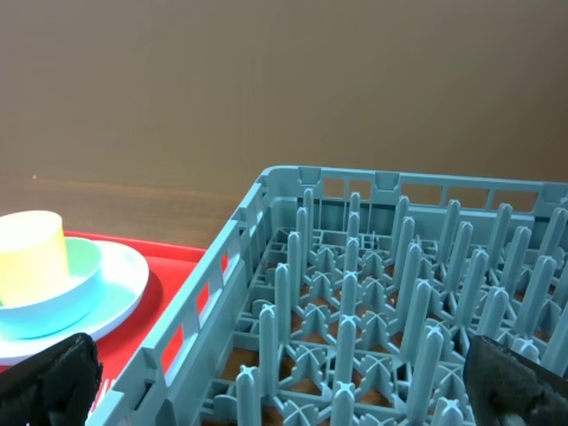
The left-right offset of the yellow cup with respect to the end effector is 0.228 metres left.
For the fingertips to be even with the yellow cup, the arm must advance 0.213 metres.
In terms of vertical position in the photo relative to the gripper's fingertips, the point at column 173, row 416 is further down.
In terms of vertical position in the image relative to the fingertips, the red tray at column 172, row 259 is further up.
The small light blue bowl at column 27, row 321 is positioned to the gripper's left.
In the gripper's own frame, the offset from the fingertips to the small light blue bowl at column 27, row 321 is 0.213 metres left, 0.145 metres down and 0.178 metres forward.
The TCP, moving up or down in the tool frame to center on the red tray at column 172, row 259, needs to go 0.177 metres down.
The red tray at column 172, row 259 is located 0.397 metres from the end effector's fingertips.
